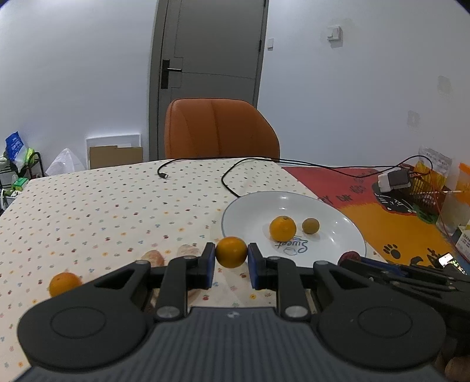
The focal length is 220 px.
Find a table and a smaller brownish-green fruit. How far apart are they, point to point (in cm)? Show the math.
Table: pixel (88, 211), depth ≈ 32.6 cm
Smaller brownish-green fruit: pixel (310, 226), depth ≈ 32.5 cm
Offset across the image ≈ 37.7 cm
Depth offset = 32.6 - 32.5 = 0.1 cm
Straight-line distance = √(offset across the image² + depth offset²) = √(37.7² + 0.1²) = 37.7 cm
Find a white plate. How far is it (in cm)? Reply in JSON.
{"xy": [337, 235], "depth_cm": 31.5}
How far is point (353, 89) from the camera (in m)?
0.846
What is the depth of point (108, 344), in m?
0.041
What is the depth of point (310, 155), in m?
1.250
